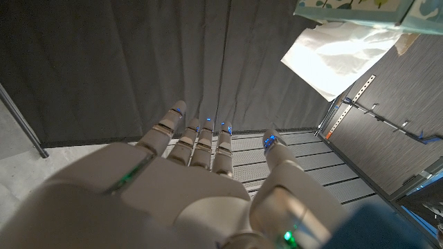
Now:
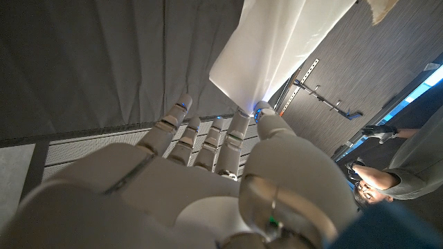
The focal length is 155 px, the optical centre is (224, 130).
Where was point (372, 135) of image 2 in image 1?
out of view
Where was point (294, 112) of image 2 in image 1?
[345, 132]
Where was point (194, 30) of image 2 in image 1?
[246, 57]
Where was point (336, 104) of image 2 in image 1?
[403, 125]
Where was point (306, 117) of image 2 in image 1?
[362, 138]
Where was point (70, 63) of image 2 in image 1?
[160, 86]
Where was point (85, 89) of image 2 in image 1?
[165, 104]
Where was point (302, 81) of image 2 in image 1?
[355, 100]
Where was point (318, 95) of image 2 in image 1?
[376, 115]
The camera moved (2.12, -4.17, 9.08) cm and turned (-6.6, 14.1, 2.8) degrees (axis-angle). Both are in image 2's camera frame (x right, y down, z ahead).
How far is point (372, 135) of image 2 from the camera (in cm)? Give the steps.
In image 1: out of view, so can't triangulate
Estimated depth ≈ 154.2 cm
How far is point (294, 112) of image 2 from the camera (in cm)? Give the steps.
In image 1: (345, 132)
Lens distortion: small
Without the rotation = (345, 132) rotated by (6.6, -14.1, -2.8) degrees = (293, 111)
Shift in x = 293 − 294 = -1 px, too small to triangulate
Estimated depth ≈ 215.8 cm
